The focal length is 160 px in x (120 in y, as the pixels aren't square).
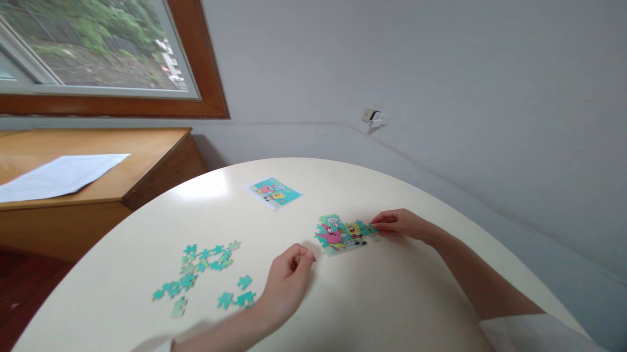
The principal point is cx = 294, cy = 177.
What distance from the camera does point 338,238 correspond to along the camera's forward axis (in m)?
0.317

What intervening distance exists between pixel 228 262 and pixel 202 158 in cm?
103.2

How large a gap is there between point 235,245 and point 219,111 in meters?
1.033

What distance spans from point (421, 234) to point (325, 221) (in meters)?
0.169

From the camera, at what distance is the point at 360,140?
3.375 ft

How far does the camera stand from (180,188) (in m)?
0.417

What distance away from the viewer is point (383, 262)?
0.285m

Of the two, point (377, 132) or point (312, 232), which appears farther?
point (377, 132)

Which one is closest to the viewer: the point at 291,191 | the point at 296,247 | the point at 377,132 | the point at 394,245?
the point at 296,247

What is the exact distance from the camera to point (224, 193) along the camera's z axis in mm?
412

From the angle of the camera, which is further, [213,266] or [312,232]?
[312,232]

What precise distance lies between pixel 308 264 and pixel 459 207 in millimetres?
591

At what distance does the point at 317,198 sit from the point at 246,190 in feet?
0.641

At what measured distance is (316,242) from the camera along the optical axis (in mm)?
306

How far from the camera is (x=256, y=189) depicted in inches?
17.14

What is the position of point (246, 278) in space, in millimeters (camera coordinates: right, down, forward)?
(-75, 210, 244)

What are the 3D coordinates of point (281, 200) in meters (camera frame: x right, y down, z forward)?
(-0.034, 0.079, 0.404)

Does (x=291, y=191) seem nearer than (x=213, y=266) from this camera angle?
No

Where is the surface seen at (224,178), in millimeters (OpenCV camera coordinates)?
(-212, 3, 472)

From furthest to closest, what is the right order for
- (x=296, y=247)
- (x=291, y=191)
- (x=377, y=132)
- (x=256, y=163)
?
(x=377, y=132)
(x=256, y=163)
(x=291, y=191)
(x=296, y=247)

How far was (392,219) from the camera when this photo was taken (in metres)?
0.331

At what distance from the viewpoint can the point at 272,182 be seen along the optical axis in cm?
46.7

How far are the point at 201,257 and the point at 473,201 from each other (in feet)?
2.570
